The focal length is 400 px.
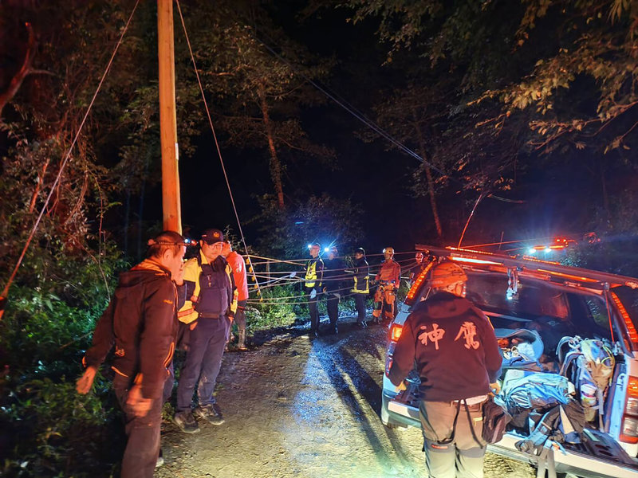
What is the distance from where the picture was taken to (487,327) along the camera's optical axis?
2.61 metres

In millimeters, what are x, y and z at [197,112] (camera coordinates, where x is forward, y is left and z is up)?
(11125, 3391, 3525)

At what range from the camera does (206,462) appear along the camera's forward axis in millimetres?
3422

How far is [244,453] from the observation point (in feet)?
11.7

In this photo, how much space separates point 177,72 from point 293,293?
664cm

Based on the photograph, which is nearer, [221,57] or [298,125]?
[221,57]

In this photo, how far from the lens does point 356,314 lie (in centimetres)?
1008

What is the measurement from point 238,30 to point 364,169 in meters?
13.7

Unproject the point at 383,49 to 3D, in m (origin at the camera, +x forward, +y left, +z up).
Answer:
(16.41, -2.67, 7.79)

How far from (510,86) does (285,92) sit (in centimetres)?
930

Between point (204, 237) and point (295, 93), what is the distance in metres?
11.9

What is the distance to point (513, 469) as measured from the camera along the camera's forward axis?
3545 millimetres

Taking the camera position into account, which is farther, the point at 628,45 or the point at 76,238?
the point at 76,238

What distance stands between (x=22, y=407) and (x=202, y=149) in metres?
20.5

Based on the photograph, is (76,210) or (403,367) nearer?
(403,367)

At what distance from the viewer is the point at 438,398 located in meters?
2.52

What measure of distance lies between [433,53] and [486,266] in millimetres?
4378

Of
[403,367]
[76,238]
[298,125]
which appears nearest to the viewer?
[403,367]

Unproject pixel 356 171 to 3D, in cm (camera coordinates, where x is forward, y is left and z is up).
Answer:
(2303, -214, 389)

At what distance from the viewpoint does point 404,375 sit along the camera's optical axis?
2.68m

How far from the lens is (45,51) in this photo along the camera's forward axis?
6.55m

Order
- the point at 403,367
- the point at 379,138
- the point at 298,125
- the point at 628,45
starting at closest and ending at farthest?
the point at 403,367, the point at 628,45, the point at 298,125, the point at 379,138

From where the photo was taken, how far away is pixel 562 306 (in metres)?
5.59
